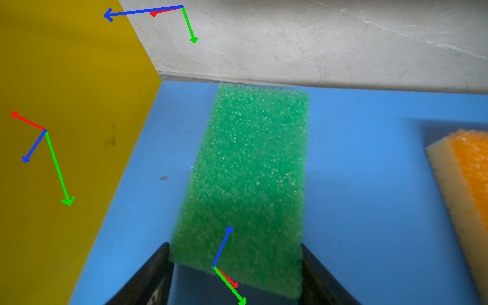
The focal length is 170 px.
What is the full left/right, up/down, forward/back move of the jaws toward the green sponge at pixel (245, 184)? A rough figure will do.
1 cm right, 3 cm up, 2 cm forward
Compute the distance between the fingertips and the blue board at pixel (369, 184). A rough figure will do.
10 cm
